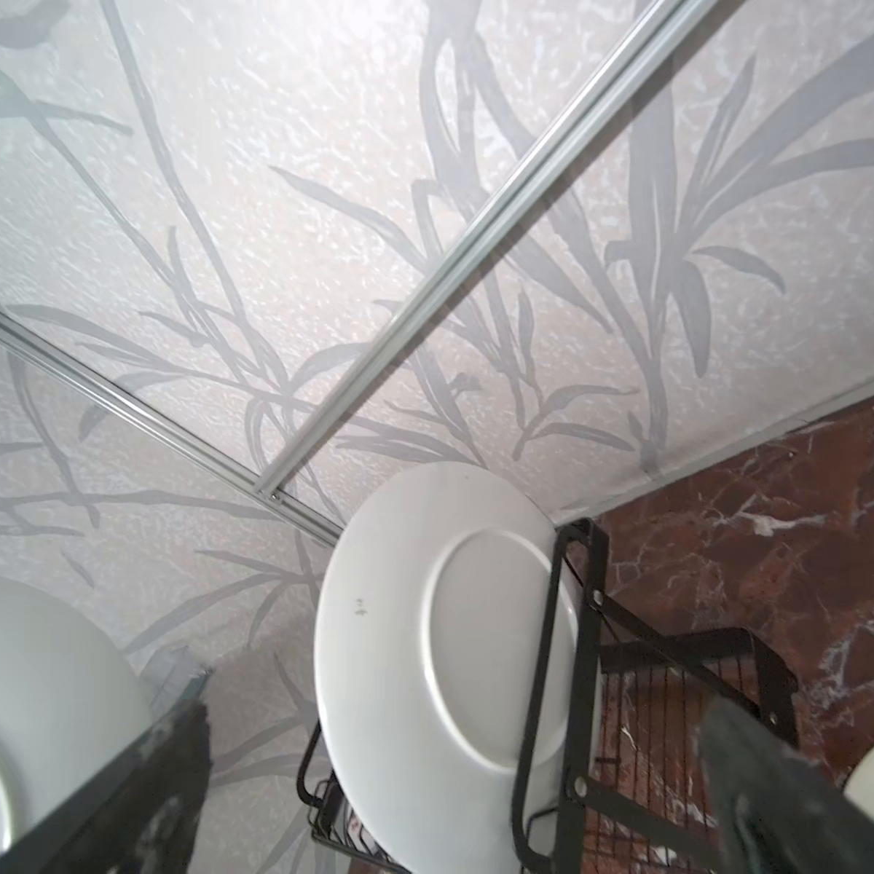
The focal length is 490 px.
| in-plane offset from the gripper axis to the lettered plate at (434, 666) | 0.4 inches left and 4.0 inches down |
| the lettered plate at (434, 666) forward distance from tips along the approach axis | 3.8 inches |
